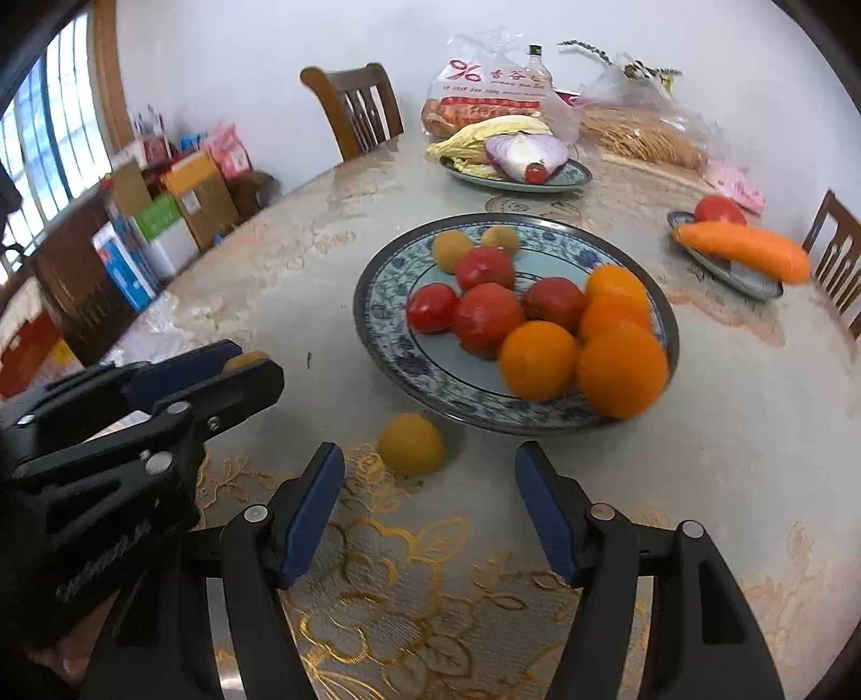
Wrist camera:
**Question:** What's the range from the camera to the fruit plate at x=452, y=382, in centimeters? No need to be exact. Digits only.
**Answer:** 14

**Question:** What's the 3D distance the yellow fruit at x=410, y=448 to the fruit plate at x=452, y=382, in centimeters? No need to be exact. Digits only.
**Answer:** 4

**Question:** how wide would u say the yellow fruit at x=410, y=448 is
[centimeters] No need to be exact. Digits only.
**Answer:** 2

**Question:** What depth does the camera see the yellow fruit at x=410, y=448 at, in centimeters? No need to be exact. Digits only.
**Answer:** 11

